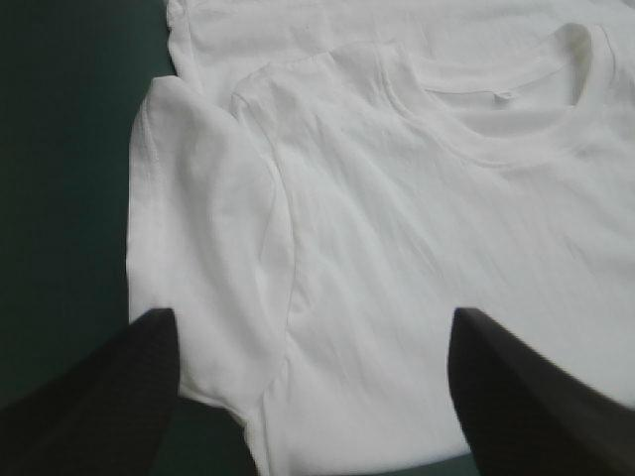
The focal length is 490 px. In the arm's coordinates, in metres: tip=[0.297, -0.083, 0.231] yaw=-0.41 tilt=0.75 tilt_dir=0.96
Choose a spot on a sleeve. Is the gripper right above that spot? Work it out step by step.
Sleeve: at (210, 242)
Where the gripper would land: (268, 376)
Gap right in the picture ≈ -0.033 m
Gap up in the picture ≈ 0.070 m
Picture right, in the arm's axes = (cos(yaw), sin(yaw)) = (cos(-0.41), sin(-0.41)) = (0.917, -0.399)
Picture up, in the arm's axes = (-sin(yaw), cos(yaw)) = (0.399, 0.917)
Move = gap right * picture right + gap up * picture up = -0.033 * (0.917, -0.399) + 0.070 * (0.399, 0.917) = (-0.002, 0.077) m
Goal = tip + move = (0.297, -0.083) + (-0.002, 0.077) = (0.295, -0.006) m
Length of the move = sqrt((-0.002)^2 + 0.077^2) = 0.077 m
Lined up (within 0.02 m)? 0.077 >= 0.02, so no
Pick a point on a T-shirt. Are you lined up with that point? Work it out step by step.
T-shirt: at (380, 187)
Where the gripper would land: (268, 376)
Gap right in the picture ≈ 0.071 m
Gap up in the picture ≈ 0.114 m
Picture right, in the arm's axes = (cos(yaw), sin(yaw)) = (cos(-0.41), sin(-0.41)) = (0.917, -0.399)
Picture up, in the arm's axes = (-sin(yaw), cos(yaw)) = (0.399, 0.917)
Move = gap right * picture right + gap up * picture up = 0.071 * (0.917, -0.399) + 0.114 * (0.399, 0.917) = (0.111, 0.076) m
Goal = tip + move = (0.297, -0.083) + (0.111, 0.076) = (0.408, -0.007) m
Length of the move = sqrt(0.111^2 + 0.076^2) = 0.135 m
Lined up (within 0.02 m)? 0.135 >= 0.02, so no
